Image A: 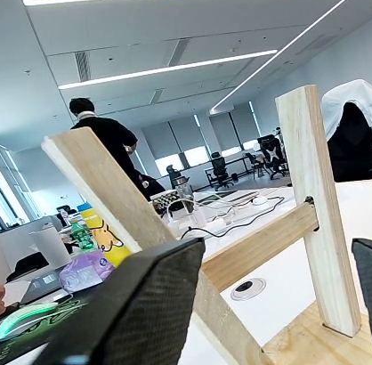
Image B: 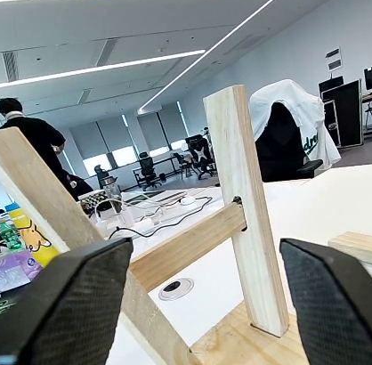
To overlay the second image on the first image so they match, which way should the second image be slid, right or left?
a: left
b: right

b

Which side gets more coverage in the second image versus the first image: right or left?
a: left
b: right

b

